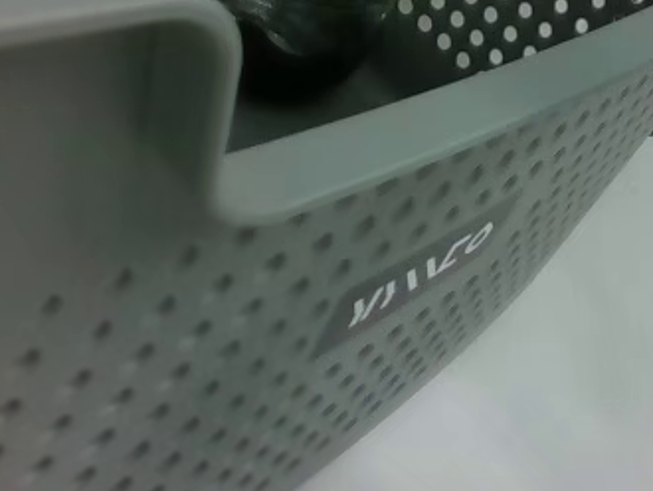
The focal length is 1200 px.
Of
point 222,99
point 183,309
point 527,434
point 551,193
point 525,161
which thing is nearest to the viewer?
point 222,99

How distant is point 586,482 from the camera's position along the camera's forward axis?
35.7cm

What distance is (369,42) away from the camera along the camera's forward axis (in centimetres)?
41.9

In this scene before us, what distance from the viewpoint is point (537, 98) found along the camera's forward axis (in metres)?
0.184

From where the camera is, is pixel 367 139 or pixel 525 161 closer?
pixel 367 139

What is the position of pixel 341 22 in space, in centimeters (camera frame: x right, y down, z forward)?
(0.5, -7.3, 39.8)

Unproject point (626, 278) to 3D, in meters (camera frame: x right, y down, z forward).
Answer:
(0.110, 0.012, 0.438)

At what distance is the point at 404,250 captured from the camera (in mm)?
211

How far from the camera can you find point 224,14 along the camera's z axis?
0.343ft

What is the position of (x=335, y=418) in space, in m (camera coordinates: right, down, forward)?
(0.002, 0.038, 0.268)

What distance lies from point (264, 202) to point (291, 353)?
72mm

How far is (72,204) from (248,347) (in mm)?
70

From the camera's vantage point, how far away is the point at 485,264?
27.0 centimetres

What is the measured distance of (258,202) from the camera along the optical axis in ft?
0.460

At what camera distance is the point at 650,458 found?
37.5 centimetres

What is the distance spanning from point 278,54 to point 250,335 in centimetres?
22.1

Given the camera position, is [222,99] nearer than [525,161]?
Yes

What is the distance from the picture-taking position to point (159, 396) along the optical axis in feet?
0.601

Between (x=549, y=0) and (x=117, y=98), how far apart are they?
29.7 cm

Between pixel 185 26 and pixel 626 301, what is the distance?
348mm

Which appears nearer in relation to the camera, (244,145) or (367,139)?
(367,139)

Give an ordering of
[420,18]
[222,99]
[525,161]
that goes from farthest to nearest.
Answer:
[420,18] > [525,161] > [222,99]
